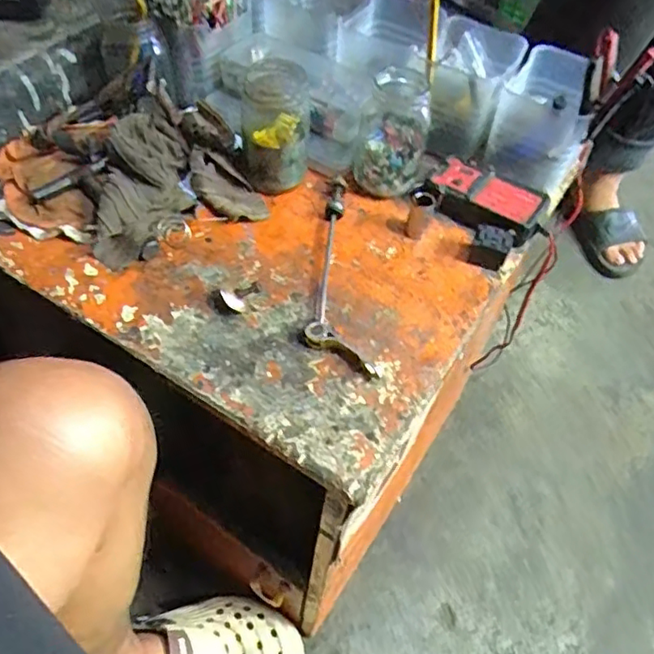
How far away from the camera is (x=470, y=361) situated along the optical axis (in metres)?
0.783

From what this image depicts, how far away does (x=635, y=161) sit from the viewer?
113.2 centimetres

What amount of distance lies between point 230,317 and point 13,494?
0.669ft

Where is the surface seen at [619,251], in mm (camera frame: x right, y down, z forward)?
(574, -148, 1201)

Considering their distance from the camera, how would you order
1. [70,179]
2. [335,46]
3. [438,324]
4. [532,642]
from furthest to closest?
[532,642] > [335,46] > [70,179] > [438,324]

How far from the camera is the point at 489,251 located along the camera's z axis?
537mm

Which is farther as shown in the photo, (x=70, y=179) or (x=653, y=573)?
(x=653, y=573)

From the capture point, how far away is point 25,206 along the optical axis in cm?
53.9

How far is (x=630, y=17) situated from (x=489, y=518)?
69.7 cm

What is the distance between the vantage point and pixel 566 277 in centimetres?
125.3

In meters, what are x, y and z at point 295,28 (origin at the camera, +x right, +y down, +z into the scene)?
(-0.035, -0.327, 0.667)

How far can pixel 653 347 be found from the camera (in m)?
1.127

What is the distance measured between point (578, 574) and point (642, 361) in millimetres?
434

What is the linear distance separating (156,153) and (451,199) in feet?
0.899

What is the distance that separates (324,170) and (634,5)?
47.7 centimetres

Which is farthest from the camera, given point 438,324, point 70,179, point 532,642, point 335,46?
point 532,642

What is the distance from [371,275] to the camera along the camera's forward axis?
531mm

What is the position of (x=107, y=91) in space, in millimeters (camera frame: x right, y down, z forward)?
(-208, -223, 576)

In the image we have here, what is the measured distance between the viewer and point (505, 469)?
942 mm

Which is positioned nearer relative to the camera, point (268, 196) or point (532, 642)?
point (268, 196)

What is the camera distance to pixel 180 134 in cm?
59.3

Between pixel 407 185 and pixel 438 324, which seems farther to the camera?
pixel 407 185

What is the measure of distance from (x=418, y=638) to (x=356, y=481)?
1.627 feet
